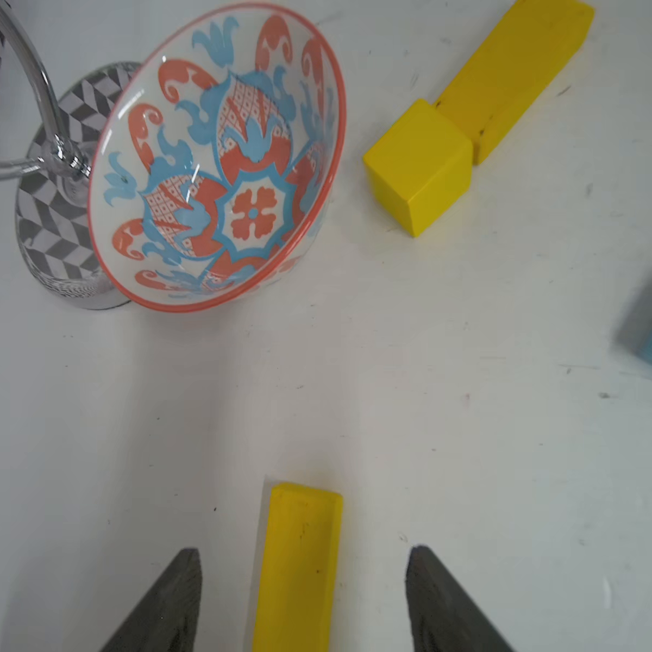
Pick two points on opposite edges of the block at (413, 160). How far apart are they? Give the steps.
Actual size ≈ 4.0 cm
Edge pixels: (386, 133), (454, 201)
Apparent size = sqrt((454 - 386)^2 + (201 - 133)^2) = 96 px
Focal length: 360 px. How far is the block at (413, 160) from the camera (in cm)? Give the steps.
Depth = focal length * actual size / apparent size = 360 * 4.0 / 96 = 15.0 cm
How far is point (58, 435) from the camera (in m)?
0.24
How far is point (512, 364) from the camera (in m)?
0.15
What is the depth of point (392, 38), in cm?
18.4
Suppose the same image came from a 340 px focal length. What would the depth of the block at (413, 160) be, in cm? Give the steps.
Depth = focal length * actual size / apparent size = 340 * 4.0 / 96 = 14.2 cm
